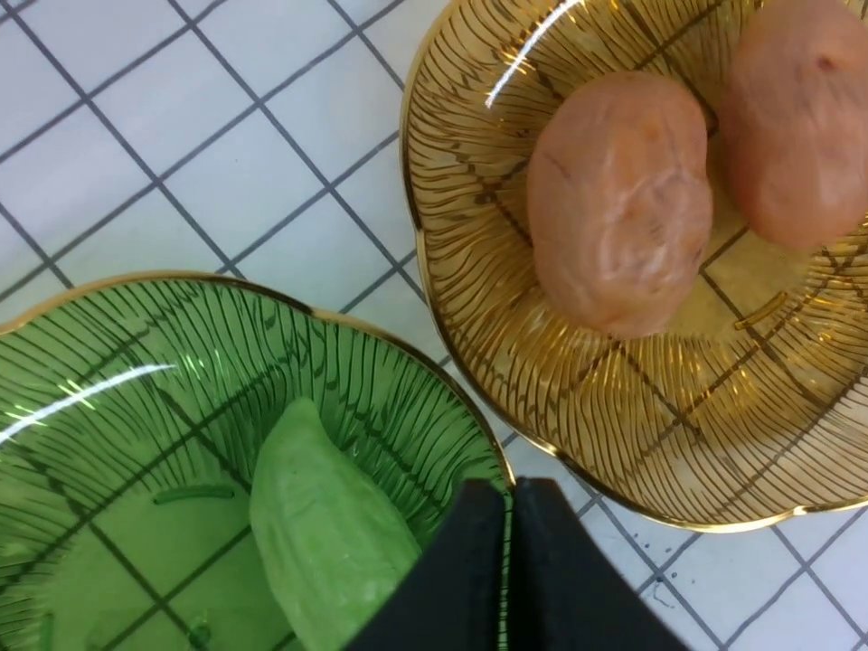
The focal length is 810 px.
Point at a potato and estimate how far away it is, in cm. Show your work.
Pixel: (619, 204)
Opposite edges: (609, 74), (630, 337)
Size in the image = sqrt((630 - 609)^2 + (337 - 74)^2) = 264 px
Actual size ≈ 9.4 cm
Distance from the camera = focal length * actual size / size in the image = 810 * 9.4 / 264 = 28.8 cm
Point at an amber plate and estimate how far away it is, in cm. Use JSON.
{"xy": [760, 417], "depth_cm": 33.6}
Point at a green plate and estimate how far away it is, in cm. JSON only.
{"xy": [97, 410], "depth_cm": 28.9}
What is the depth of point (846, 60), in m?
0.288
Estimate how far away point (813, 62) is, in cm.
28.6
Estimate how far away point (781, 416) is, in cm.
33.7
